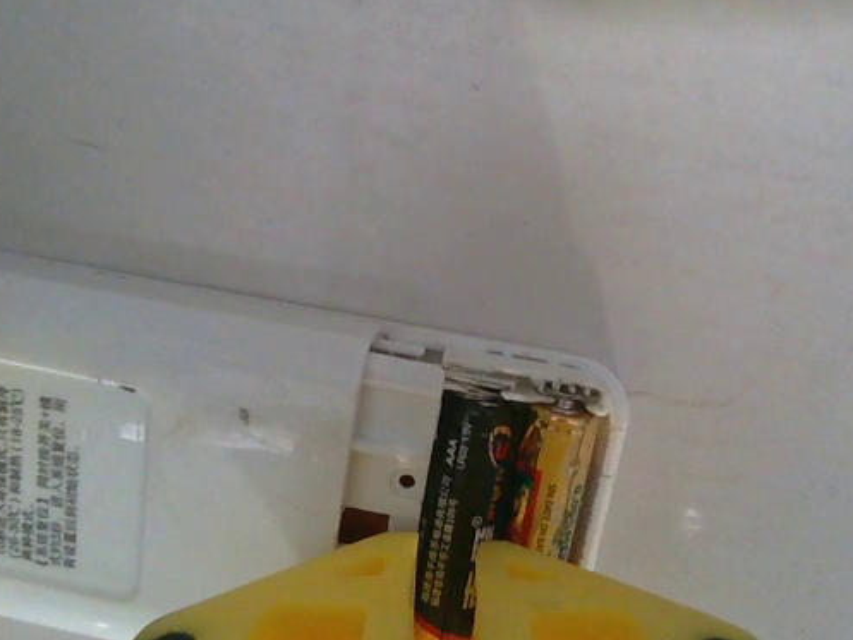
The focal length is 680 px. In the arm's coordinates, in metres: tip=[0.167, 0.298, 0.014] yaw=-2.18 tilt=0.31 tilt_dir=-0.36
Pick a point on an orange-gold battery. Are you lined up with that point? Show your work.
Orange-gold battery: pixel (556, 445)
Going straight down, the gripper lands at: (447, 565)
Error right in the picture: about 0.014 m
Error up in the picture: about 0.018 m
Picture right, in the arm's axes = (cos(yaw), sin(yaw)) = (cos(-2.18), sin(-2.18)) = (-0.572, -0.820)
Picture up, in the arm's axes = (-sin(yaw), cos(yaw)) = (0.820, -0.572)
Move = error right * picture right + error up * picture up = 0.014 * (-0.572, -0.820) + 0.018 * (0.820, -0.572) = (0.007, -0.022) m
Goal = tip + move = (0.167, 0.298) + (0.007, -0.022) = (0.174, 0.276) m
Distance to move = sqrt(0.007^2 + (-0.022)^2) = 0.023 m
Lined up (within 0.02 m)? 0.023 >= 0.02, so no
